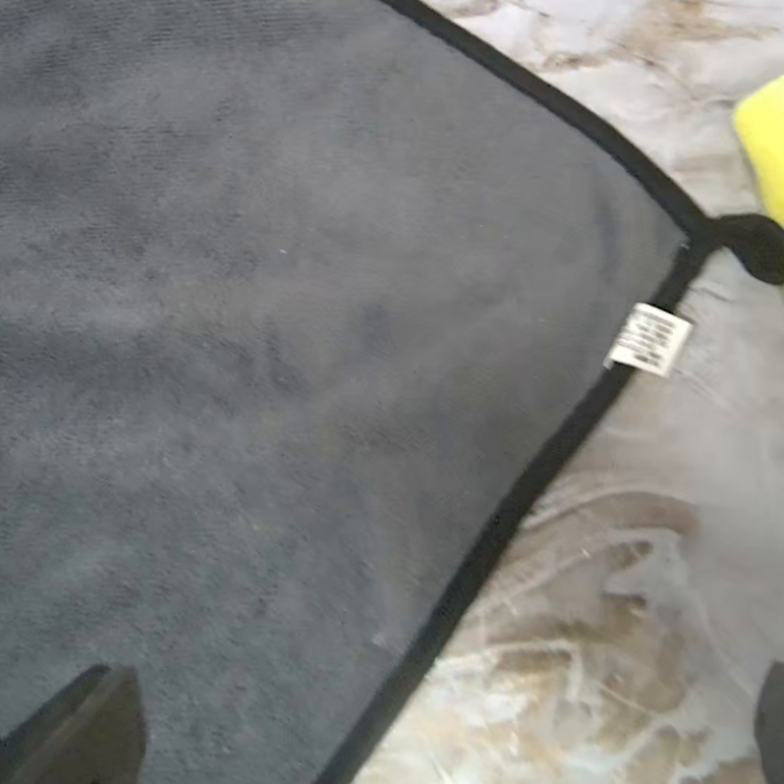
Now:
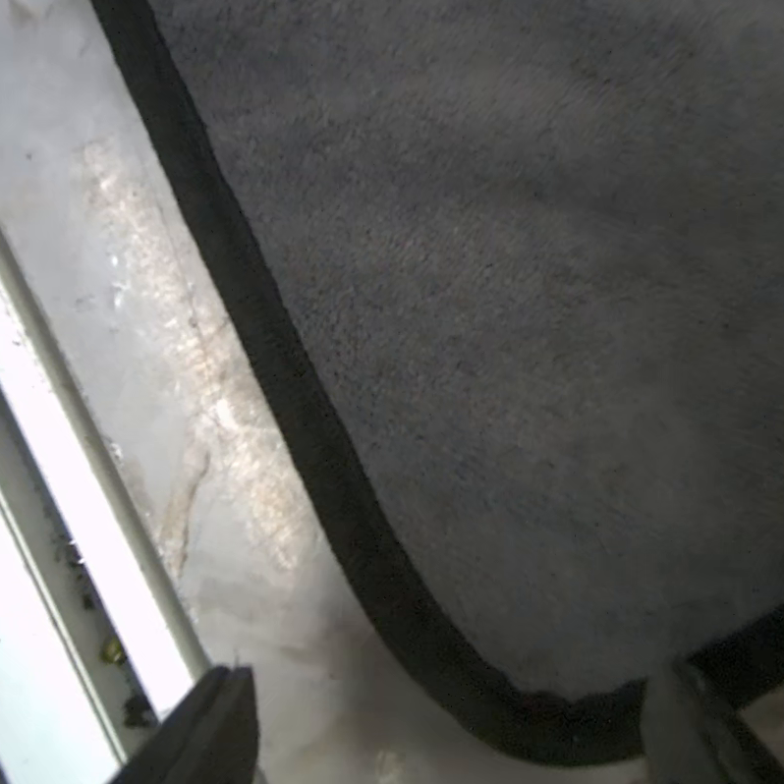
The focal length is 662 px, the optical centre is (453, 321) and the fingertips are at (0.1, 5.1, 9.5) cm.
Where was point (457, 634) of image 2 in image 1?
out of view
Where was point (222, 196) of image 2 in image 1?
out of view
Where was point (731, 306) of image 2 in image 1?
[252, 600]
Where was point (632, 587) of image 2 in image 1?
out of view
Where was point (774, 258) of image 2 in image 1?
[263, 563]
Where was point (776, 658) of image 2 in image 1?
[345, 775]
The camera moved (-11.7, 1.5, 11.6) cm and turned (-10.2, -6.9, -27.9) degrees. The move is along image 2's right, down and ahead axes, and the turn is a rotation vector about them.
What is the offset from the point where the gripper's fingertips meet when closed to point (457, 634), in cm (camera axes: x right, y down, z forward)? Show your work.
Same point in image 1: out of view, so can't triangulate
Depth by eye ≈ 12.2 cm
Right of the camera ≈ 0.1 cm
Down from the camera ≈ 5.4 cm
From the fingertips = (right, down, depth) − fingertips = (0.1, 5.4, 12.2) − (0.1, 5.1, 9.5) = (0.0, 0.3, 2.7) cm
Between the fingers? no
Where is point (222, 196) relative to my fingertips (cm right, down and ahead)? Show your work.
Same point in image 1: out of view, so can't triangulate
Depth by eye ≈ 12.7 cm
Right of the camera ≈ -4.4 cm
Down from the camera ≈ -2.2 cm
From the fingertips = (right, down, depth) − fingertips = (-4.4, -2.2, 12.7) − (0.1, 5.1, 9.5) = (-4.5, -7.3, 3.2) cm
Between the fingers? no
